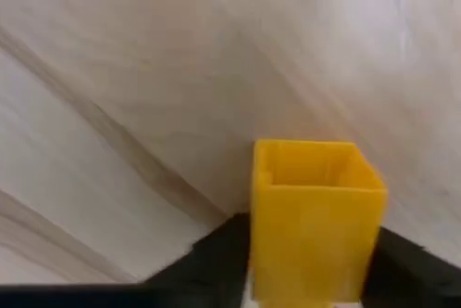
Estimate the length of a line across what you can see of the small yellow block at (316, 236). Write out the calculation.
Physical span ≈ 3.1 cm
Edge pixels: (250, 234), (377, 238)
Span in pixels = sqrt((377 - 250)^2 + (238 - 234)^2) = 127 px
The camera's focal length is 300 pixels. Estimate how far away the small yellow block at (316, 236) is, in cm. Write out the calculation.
Distance = focal length * physical span / span in pixels = 300 * 3.1 / 127 = 7.3 cm
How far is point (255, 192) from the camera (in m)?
0.071
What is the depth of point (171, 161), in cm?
9.3
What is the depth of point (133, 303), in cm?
3.5
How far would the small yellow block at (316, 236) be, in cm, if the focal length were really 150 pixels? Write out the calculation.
Distance = focal length * physical span / span in pixels = 150 * 3.1 / 127 = 3.7 cm
